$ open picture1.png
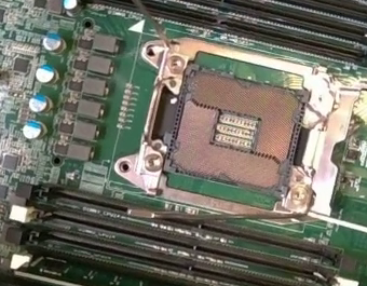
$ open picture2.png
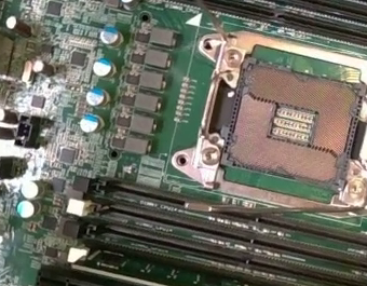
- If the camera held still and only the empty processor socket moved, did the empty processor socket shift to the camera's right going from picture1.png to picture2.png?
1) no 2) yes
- 2
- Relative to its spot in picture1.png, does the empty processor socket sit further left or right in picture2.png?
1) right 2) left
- 1
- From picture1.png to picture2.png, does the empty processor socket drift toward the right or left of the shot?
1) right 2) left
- 1
